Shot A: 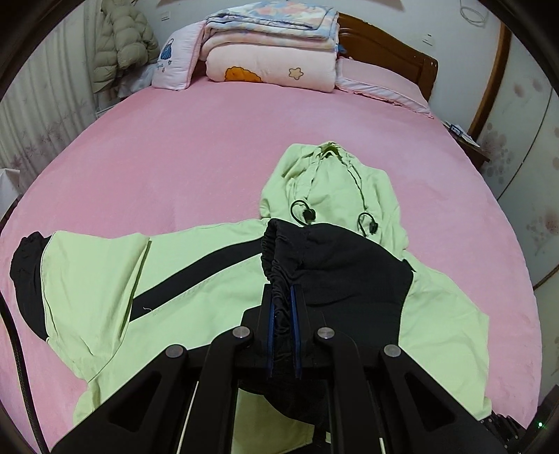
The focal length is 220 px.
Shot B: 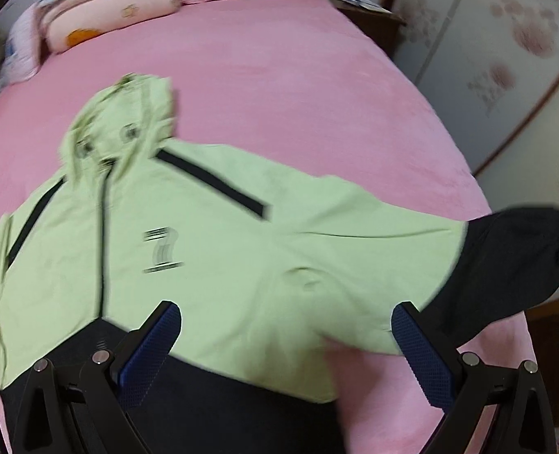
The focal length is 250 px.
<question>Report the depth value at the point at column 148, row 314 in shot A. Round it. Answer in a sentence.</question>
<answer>Looking through the camera, the point at column 148, row 314 in shot A is about 21 centimetres away.</answer>
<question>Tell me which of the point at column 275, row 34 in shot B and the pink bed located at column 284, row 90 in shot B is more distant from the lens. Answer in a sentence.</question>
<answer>Comparing the point at column 275, row 34 in shot B with the pink bed located at column 284, row 90 in shot B, the object at greater depth is the point at column 275, row 34 in shot B.</answer>
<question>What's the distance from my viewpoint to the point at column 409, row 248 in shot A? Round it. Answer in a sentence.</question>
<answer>Measured from the camera, the point at column 409, row 248 in shot A is 32 centimetres away.</answer>
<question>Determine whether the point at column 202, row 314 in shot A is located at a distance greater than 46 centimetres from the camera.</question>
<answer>nope</answer>
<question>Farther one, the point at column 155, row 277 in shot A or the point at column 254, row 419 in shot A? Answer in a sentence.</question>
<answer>Between the point at column 155, row 277 in shot A and the point at column 254, row 419 in shot A, the greater distance from the camera belongs to the point at column 155, row 277 in shot A.</answer>
